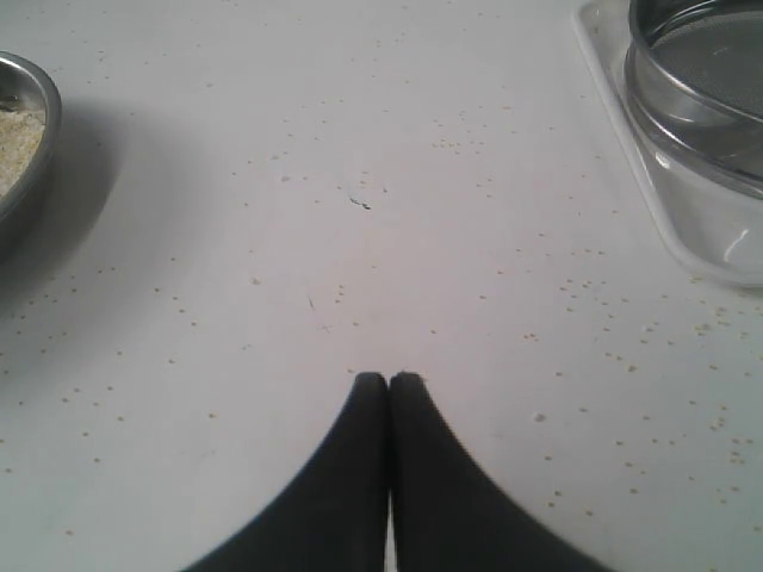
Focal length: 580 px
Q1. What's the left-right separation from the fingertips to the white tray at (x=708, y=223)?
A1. right: 16.4 cm

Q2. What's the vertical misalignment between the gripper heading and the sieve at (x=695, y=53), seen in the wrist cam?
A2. up: 6.2 cm

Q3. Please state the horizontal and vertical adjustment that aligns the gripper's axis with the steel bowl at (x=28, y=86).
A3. left: 21.7 cm / up: 4.4 cm

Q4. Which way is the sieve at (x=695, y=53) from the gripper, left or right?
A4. right

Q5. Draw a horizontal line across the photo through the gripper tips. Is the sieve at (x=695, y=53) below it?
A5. no

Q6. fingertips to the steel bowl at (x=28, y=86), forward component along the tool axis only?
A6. 27.6 cm

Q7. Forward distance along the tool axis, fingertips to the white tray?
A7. 18.5 cm

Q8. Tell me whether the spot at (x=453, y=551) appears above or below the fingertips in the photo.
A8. below

